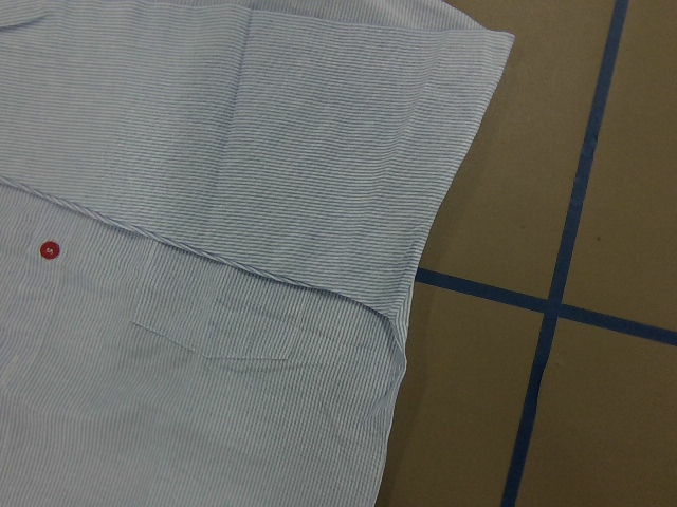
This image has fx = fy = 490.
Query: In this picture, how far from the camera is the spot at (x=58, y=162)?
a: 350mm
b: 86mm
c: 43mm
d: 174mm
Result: a
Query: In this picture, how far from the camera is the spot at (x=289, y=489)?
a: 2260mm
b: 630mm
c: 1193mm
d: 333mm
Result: d
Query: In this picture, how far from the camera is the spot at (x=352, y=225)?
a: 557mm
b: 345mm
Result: b
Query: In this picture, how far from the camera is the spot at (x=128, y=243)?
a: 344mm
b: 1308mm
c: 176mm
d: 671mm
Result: a
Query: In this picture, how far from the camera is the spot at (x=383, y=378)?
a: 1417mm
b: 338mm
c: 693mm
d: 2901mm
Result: b
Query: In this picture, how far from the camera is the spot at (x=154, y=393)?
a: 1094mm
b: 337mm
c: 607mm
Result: b
